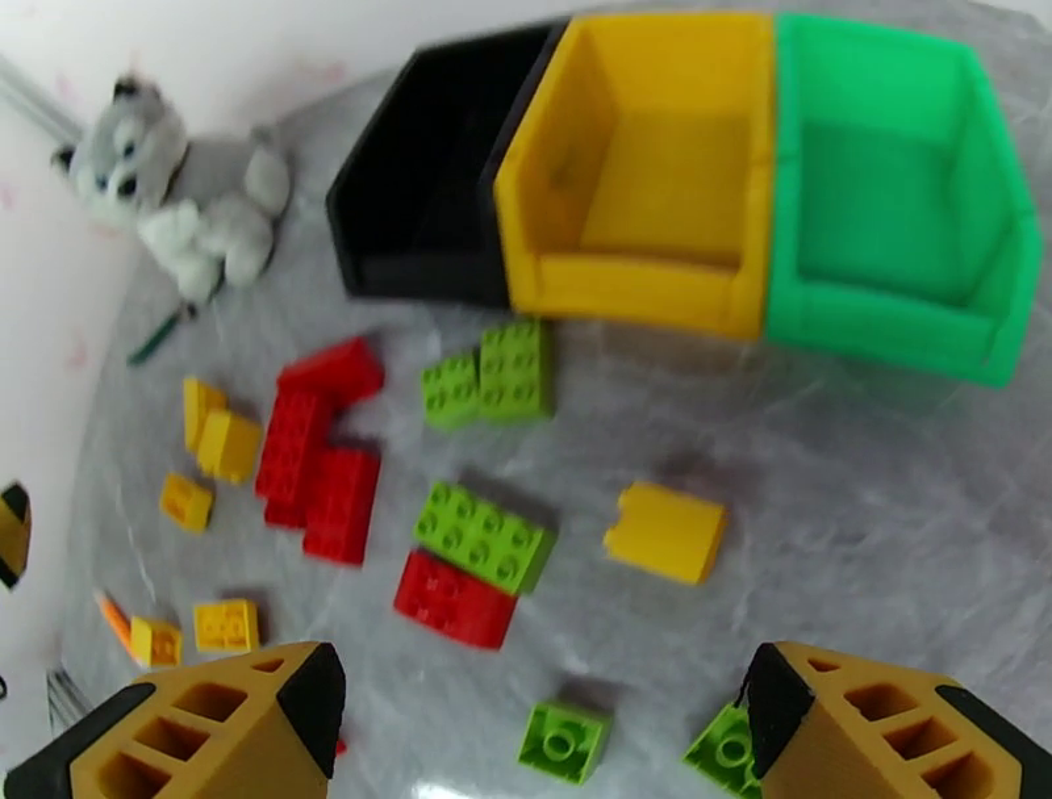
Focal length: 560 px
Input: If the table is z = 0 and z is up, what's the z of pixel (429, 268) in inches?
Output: 1.5 inches.
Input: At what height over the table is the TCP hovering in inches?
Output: 6.0 inches.
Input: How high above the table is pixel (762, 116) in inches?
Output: 3.1 inches.
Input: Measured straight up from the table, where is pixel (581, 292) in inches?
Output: 1.4 inches.
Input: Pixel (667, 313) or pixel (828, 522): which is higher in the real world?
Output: Pixel (667, 313).
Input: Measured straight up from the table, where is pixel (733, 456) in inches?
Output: 0.0 inches.
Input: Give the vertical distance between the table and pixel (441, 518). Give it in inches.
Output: 0.7 inches.
